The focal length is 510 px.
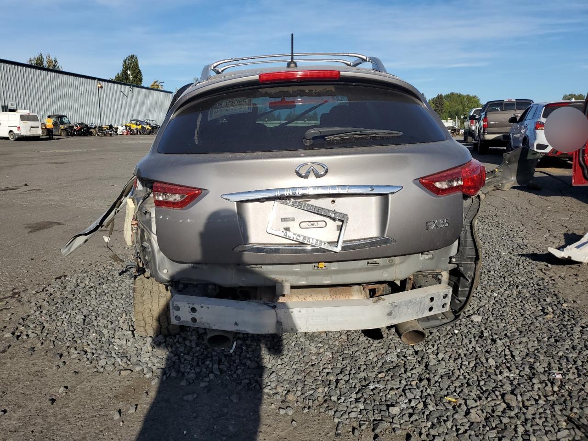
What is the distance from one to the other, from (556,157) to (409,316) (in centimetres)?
1140

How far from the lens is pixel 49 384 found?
10.1ft

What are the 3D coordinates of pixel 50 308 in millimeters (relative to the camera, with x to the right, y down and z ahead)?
(-2033, 739, 4234)

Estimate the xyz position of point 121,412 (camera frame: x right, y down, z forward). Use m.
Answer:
(-0.95, 1.05, 2.78)

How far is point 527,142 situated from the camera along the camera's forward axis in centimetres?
1317

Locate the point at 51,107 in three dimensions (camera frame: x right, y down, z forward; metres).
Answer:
(-23.49, -10.98, 49.09)

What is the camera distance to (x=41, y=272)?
5281 mm

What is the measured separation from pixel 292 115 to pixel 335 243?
0.86 meters

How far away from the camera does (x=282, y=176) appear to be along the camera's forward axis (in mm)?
2623

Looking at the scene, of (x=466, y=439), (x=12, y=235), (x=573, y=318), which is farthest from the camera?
(x=12, y=235)

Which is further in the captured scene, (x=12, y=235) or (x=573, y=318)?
(x=12, y=235)

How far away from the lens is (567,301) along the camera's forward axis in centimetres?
426

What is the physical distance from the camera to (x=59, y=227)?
7469 mm

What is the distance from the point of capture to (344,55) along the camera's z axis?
4.95 meters

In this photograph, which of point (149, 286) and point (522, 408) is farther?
point (149, 286)

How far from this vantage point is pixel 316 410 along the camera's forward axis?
9.13 ft

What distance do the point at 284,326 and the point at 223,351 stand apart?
88cm

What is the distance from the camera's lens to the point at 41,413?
2770 millimetres

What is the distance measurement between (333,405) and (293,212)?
1107mm

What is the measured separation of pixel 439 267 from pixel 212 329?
4.53 feet

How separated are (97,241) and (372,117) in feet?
15.8

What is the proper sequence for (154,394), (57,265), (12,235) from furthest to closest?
(12,235) > (57,265) > (154,394)

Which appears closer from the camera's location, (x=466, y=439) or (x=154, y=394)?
(x=466, y=439)
